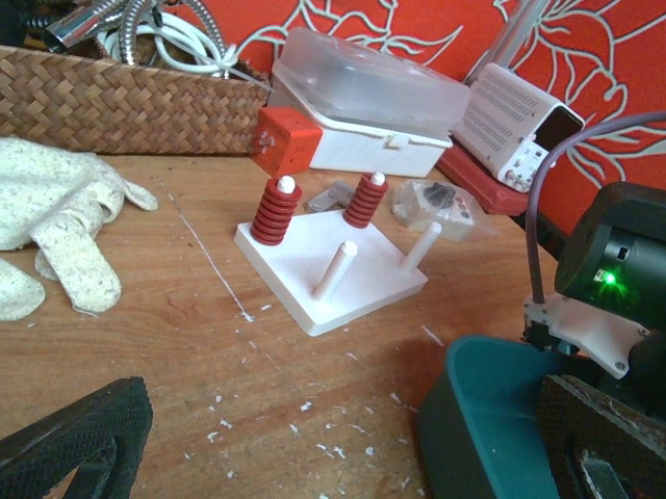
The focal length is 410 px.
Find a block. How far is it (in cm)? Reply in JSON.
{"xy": [287, 139], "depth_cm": 44.0}
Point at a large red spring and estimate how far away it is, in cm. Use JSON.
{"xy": [368, 194], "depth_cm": 41.0}
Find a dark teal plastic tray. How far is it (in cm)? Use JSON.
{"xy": [501, 451], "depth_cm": 29.9}
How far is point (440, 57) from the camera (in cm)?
74.3
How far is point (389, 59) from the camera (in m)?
0.58
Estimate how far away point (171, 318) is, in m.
0.27
